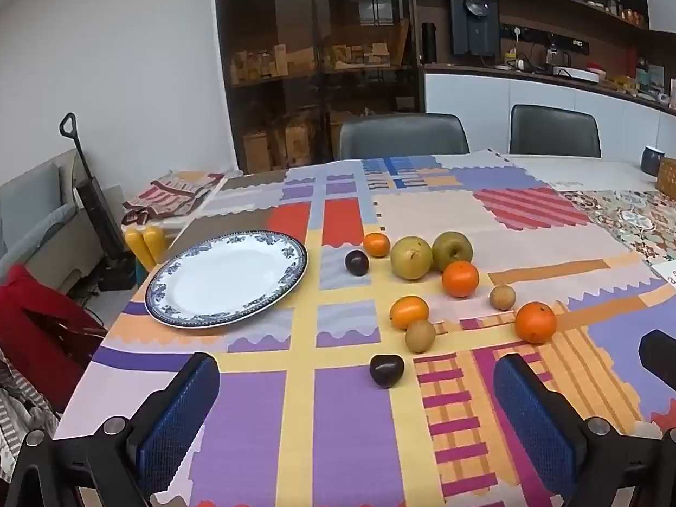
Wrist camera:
[INFO] width across the small orange at pixel <461, 277>: 4 cm
[INFO] depth reading for the kiwi at pixel <421, 332>: 28 cm
[INFO] the small orange at pixel <461, 277> camera range: 33 cm
